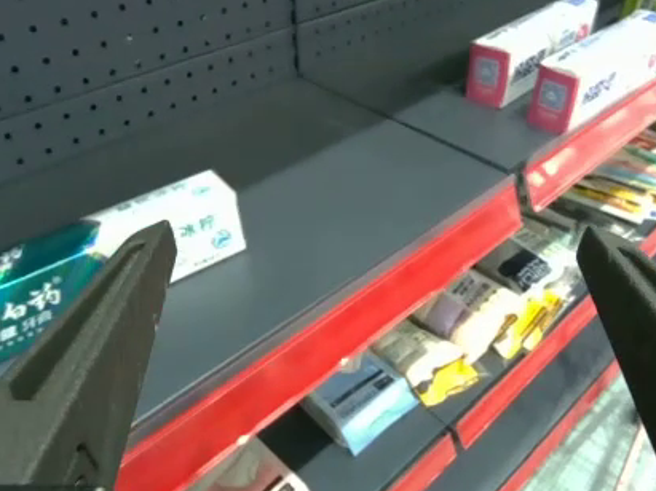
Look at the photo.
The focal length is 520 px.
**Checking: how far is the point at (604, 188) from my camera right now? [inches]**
42.7 inches

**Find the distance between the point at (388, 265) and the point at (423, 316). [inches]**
19.5 inches

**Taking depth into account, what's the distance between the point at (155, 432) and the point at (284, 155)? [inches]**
11.3 inches

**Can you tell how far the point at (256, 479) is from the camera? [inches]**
25.6 inches

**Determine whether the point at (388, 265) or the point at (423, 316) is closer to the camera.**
the point at (388, 265)

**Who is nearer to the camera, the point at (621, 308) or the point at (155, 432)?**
the point at (621, 308)

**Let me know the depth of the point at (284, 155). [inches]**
19.6 inches

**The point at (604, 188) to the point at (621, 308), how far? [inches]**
43.6 inches

